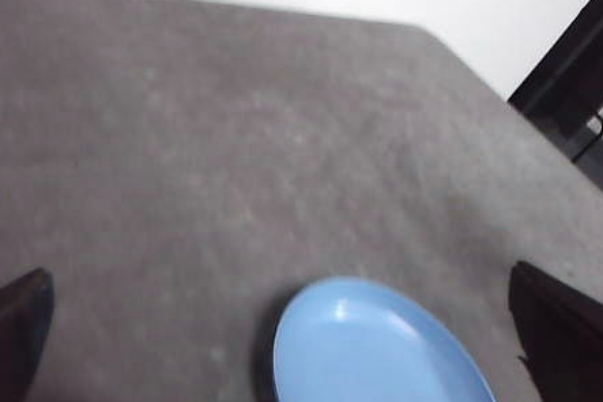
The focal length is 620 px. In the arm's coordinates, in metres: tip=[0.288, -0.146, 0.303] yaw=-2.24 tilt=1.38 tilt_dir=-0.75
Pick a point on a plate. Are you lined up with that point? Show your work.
Plate: pixel (383, 379)
Going straight down, the gripper lands: below the picture
Offset right in the picture ≈ 0.203 m
Offset up in the picture ≈ 0.222 m
Picture right, in the arm's axes = (cos(yaw), sin(yaw)) = (cos(-2.24), sin(-2.24)) = (-0.620, -0.784)
Picture up, in the arm's axes = (-sin(yaw), cos(yaw)) = (0.784, -0.620)
Move = offset right × picture right + offset up × picture up = 0.203 × (-0.620, -0.784) + 0.222 × (0.784, -0.620) = (0.048, -0.297) m
Target = tip + move = (0.288, -0.146) + (0.048, -0.297) = (0.336, -0.443) m
Length of the move = √(0.048² + (-0.297)²) = 0.301 m
Lined up (within 0.02 m)? 0.301 ≥ 0.02, so no
